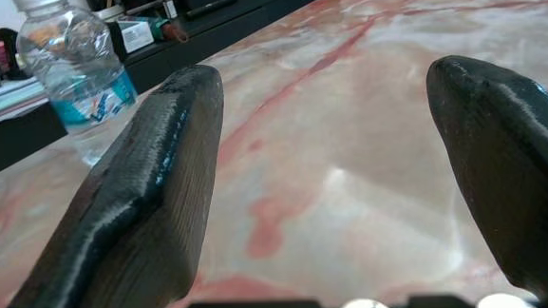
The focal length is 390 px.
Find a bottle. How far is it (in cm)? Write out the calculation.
Pixel: (69, 63)
Endpoints: (39, 81), (110, 35)
Size in the image = sqrt((110 - 39)^2 + (81 - 35)^2) = 85 px
Actual size: about 5.2 cm
Distance from the camera = focal length * actual size / size in the image = 390 * 5.2 / 85 = 23.9 cm
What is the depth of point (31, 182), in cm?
30.0
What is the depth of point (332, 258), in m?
0.192
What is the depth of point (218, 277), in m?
0.196
